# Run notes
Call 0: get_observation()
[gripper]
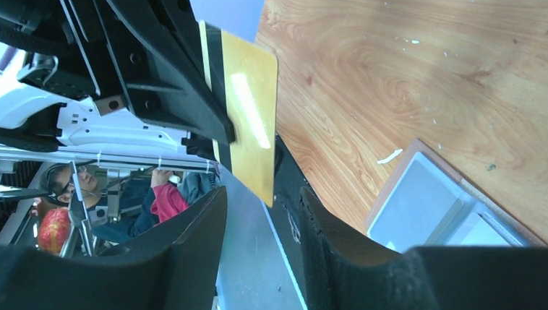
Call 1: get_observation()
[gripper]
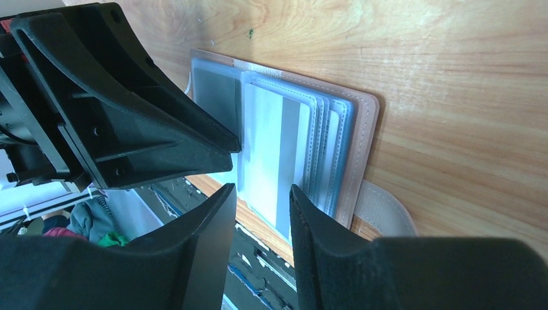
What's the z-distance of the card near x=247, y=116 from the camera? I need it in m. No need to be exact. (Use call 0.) 0.15 metres
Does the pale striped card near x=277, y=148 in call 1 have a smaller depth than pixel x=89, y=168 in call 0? yes
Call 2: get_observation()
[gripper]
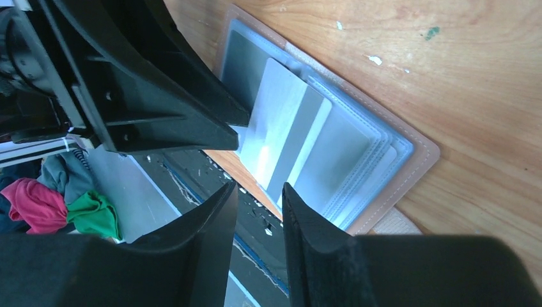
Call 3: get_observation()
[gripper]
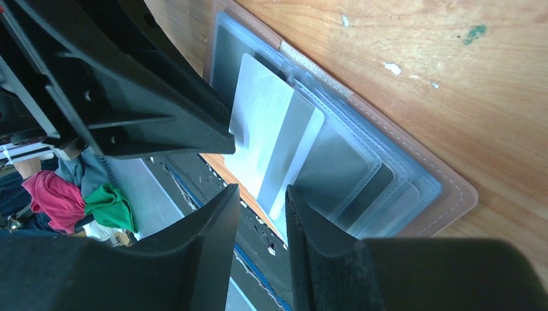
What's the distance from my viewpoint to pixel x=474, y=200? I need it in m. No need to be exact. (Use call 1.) 0.10 metres
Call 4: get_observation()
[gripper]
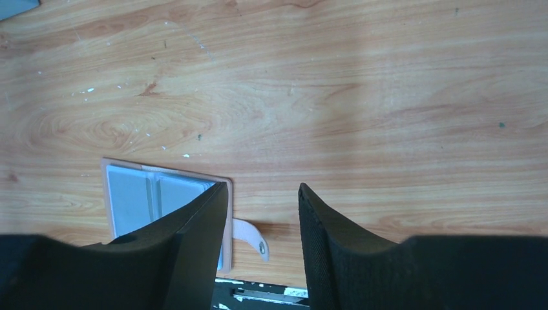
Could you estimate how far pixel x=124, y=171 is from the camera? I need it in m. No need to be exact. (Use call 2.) 0.49 metres
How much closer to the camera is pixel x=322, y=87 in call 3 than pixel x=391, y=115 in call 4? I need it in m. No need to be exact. 0.09 metres
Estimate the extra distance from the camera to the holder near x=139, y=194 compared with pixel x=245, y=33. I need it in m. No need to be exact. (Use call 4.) 0.07 metres
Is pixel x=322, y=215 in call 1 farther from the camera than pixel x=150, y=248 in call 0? yes
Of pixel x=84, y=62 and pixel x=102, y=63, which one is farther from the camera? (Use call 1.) pixel x=102, y=63
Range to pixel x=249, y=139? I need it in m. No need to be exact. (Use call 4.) 0.25 metres
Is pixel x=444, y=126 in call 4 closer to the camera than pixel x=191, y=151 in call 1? no
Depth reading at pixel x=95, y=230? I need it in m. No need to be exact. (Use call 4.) 0.34 metres
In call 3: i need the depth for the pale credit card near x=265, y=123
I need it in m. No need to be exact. 0.15 metres
